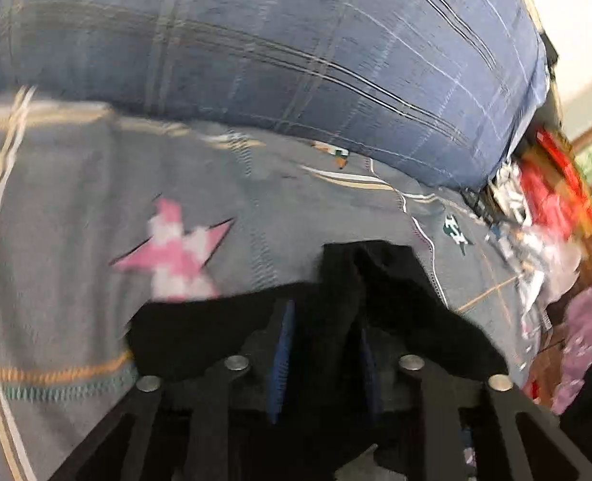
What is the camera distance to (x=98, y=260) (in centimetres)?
14.9

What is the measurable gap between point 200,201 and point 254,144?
10.0 cm

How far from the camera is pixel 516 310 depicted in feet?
1.611

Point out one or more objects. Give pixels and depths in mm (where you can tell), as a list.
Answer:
- pink star (174, 252): 181 mm
- big blue plaid quilt (280, 27): 224 mm
- grey bed sheet (64, 219)
- black pants (404, 305)

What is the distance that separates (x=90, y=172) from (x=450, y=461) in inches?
9.38

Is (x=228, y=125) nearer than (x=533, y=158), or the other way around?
(x=228, y=125)

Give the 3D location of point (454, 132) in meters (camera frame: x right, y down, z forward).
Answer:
(0.280, -0.193, 0.448)

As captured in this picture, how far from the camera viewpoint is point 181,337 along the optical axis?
14.3 cm

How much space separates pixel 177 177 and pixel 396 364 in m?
0.201

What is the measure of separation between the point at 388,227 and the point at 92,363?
0.317 metres

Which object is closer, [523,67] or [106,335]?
[106,335]

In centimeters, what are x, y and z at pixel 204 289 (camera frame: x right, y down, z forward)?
(-5.8, 3.1, 18.0)

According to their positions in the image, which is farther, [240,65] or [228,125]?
[228,125]

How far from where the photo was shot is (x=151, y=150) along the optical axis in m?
0.213

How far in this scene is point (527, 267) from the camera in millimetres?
557

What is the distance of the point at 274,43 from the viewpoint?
236 millimetres

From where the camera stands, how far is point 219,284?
0.613 ft

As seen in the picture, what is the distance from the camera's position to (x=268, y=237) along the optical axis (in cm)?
23.1
